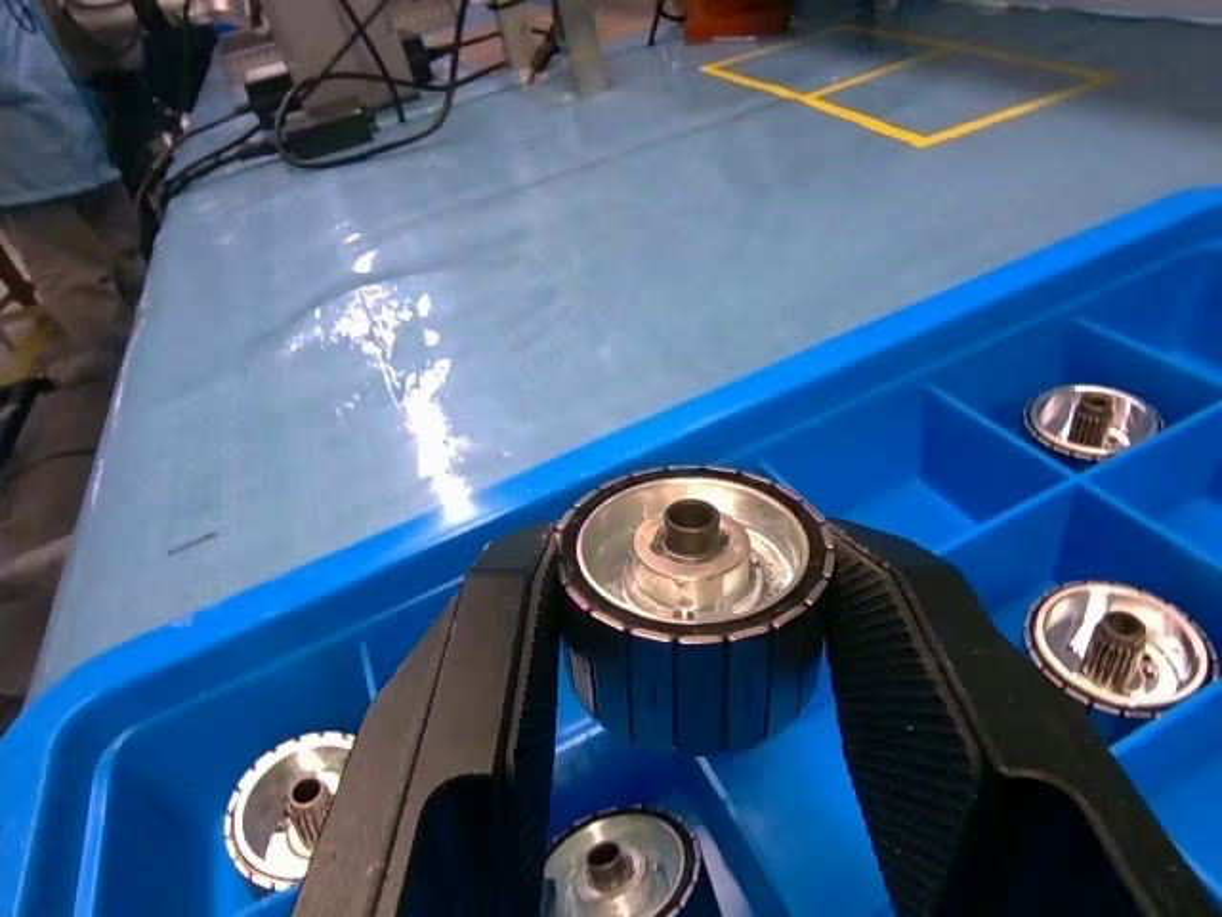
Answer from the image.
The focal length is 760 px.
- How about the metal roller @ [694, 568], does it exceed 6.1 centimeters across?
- No
